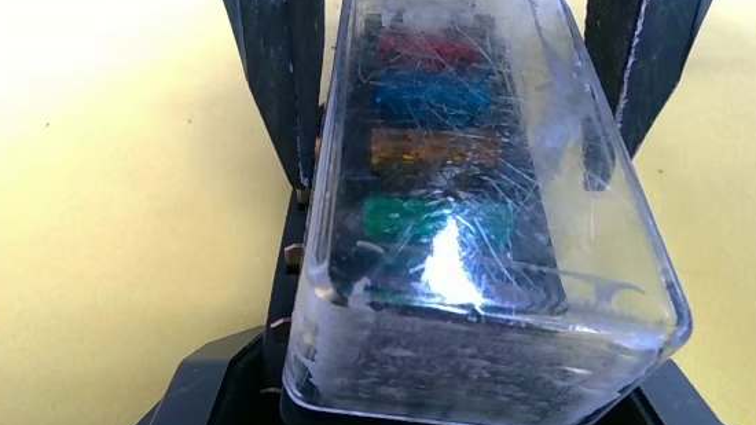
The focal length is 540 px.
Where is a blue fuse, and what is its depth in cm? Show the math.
Pixel: (428, 101)
Opposite edges: (375, 96), (490, 104)
Apparent span = sqrt((490 - 375)^2 + (104 - 96)^2) = 115 px
True span: about 1.7 cm
Depth = focal length * true span / apparent span = 540 * 1.7 / 115 = 8.0 cm
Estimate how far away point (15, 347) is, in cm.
10.2
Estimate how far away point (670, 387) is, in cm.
6.7
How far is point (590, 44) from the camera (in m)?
0.10
